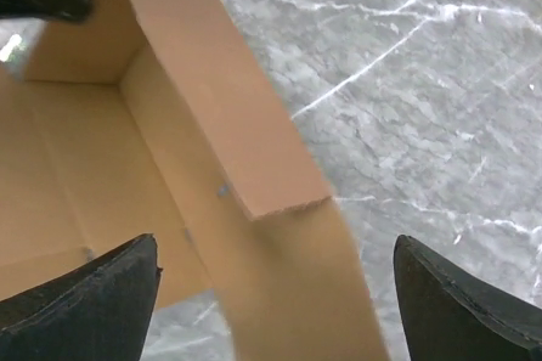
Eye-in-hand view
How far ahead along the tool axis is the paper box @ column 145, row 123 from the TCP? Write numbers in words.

Thirteen centimetres.

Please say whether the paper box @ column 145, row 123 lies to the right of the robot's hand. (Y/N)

N.

